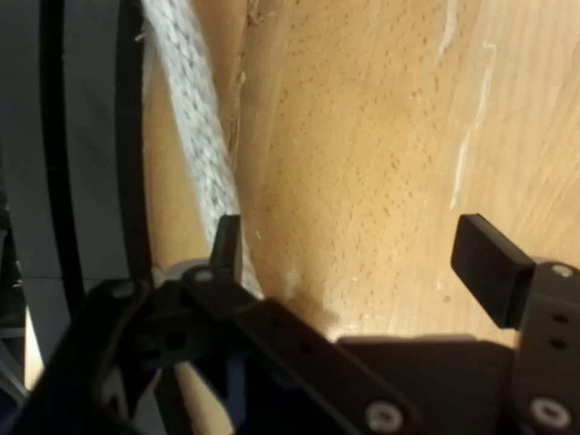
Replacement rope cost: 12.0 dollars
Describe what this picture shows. A close-up view of black gripper fingers over a light wooden surface, with a pale braided rope and dark grey and black strips on the left.
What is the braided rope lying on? The rope is lying on the wooden surface.
what depth is the board seen at <90, 151> at approximately 190 millimetres
From this vantage point, how far off is point <320, 371>? approximately 75 millimetres
how about point <326, 298>, is it farther than 100 millimetres from the camera yes
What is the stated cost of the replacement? 12.0 dollars
How far does point <98, 236> lie from the point of view of this shot? approximately 199 millimetres
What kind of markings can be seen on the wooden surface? It has small dark flecks and a few pale scratch-like streaks.
